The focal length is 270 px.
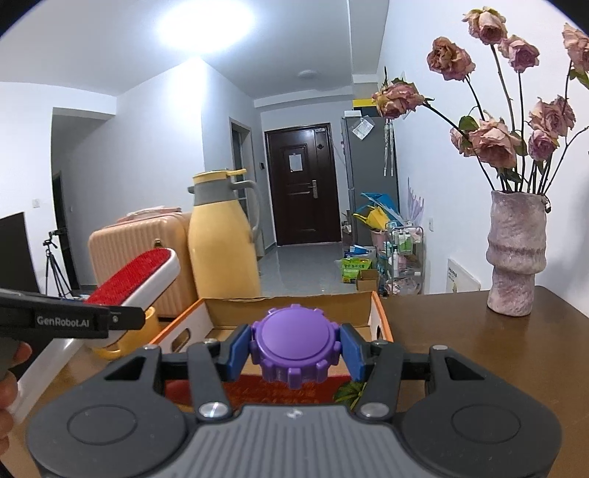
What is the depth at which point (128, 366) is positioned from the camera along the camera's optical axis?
0.073 meters

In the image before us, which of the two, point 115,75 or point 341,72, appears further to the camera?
point 341,72

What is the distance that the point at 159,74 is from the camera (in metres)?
2.411

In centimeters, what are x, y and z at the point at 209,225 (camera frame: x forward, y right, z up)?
(51.1, -16.7, 7.7)

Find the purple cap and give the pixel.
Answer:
(295, 346)

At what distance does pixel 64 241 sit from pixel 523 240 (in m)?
5.054

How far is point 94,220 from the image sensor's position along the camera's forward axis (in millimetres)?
3095

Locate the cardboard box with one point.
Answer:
(379, 317)

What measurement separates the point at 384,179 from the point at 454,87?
6.227ft

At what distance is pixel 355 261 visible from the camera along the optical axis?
9.079ft

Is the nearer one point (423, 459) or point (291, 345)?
point (423, 459)

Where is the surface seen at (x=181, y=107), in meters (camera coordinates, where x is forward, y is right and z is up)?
(2.488, -1.266, 1.752)

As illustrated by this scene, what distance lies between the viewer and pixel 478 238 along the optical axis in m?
0.985

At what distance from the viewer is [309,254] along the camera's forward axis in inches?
168.57

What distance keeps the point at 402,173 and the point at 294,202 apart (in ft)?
8.318

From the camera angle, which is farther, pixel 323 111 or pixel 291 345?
pixel 323 111

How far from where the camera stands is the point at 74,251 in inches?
131.30

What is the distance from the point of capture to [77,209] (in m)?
3.125

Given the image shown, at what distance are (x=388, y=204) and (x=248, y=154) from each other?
98.74 inches
